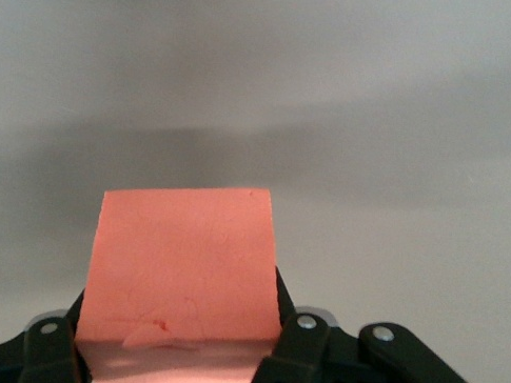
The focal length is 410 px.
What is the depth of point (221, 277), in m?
0.125
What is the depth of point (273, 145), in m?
0.236
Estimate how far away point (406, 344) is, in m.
0.101
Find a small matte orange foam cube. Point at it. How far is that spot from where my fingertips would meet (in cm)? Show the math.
Where the fingertips would meet: at (188, 284), depth ≈ 16.4 cm
Small matte orange foam cube: at (181, 303), depth ≈ 11.8 cm
Forward = object depth - fingertip depth = 11.8 - 16.4 = -4.6 cm
Right of the fingertips ≈ 0.1 cm
Down from the fingertips ≈ -1.1 cm
Total distance = √(forward² + right² + down²) = √((-4.6)² + 0.1² + (-1.1)²) = 4.7 cm
